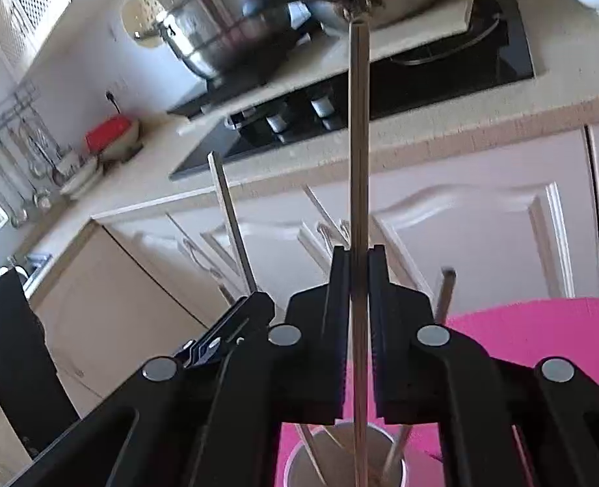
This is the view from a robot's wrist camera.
[INFO] the spot at pixel column 289, row 376 distance from lens: 3.2 in.
[INFO] the spot at pixel column 65, row 283 range from camera: 40.4 in.
[INFO] the spot at pixel column 495, row 142 depth value: 16.2 in.
